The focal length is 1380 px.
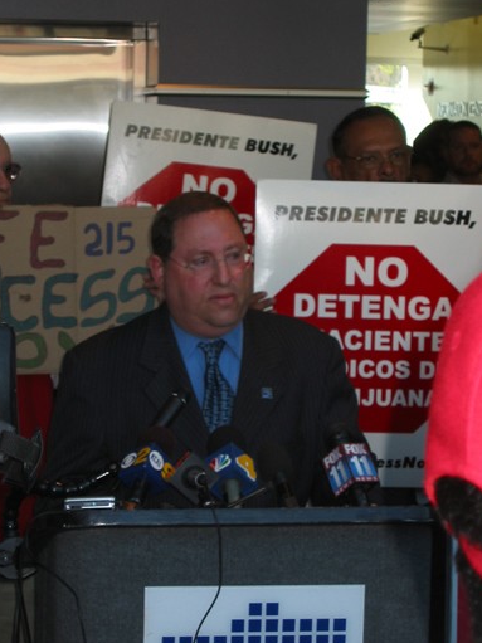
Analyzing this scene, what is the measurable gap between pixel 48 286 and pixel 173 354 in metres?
0.82

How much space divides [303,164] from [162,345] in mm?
1611

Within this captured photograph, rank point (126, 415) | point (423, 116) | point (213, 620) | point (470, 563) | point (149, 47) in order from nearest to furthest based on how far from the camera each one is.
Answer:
1. point (470, 563)
2. point (213, 620)
3. point (126, 415)
4. point (149, 47)
5. point (423, 116)

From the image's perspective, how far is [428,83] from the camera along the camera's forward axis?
25.4 meters

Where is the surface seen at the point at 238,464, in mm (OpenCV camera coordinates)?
(-5, 292, 2803)

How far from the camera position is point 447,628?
2.59 meters

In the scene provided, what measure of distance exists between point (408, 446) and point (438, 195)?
2.57 feet

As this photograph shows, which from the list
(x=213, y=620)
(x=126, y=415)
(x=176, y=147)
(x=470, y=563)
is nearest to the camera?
(x=470, y=563)

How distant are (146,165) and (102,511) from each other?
113 inches

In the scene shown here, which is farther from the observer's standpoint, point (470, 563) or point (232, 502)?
point (232, 502)

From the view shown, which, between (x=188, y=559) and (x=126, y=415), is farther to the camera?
(x=126, y=415)

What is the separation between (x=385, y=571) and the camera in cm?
262

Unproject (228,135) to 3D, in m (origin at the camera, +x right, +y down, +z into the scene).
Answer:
(-0.05, -0.72, 5.29)

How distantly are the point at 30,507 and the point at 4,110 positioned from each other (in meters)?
3.40

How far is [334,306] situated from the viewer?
4.31 metres

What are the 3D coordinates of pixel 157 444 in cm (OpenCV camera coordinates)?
(-17, 26, 286)

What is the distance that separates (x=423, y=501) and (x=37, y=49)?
4491 mm

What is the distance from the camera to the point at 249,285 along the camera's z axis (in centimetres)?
423

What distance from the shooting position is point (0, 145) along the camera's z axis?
509cm

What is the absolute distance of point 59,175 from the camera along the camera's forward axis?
716 centimetres

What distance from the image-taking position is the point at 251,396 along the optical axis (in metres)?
3.85

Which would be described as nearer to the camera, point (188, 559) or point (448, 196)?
point (188, 559)

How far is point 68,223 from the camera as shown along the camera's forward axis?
4646 millimetres
